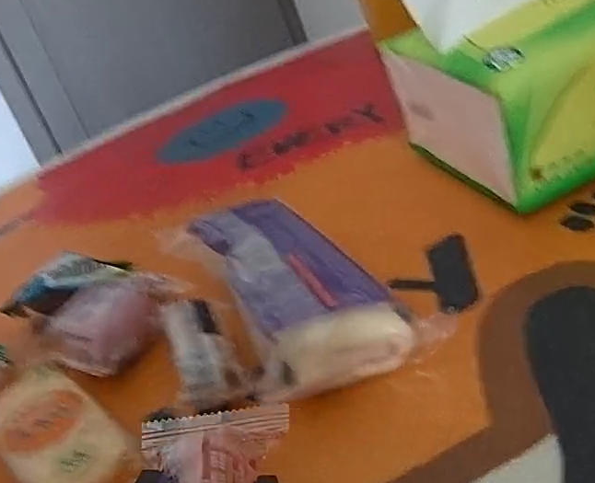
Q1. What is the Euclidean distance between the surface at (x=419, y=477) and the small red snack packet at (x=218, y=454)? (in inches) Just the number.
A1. 2.8

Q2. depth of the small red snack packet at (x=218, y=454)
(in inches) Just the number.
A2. 5.2

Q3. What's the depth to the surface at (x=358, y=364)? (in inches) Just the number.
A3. 8.1

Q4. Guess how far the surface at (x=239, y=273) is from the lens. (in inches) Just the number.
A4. 9.4

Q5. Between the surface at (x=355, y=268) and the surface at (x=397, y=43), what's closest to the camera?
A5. surface at (x=355, y=268)

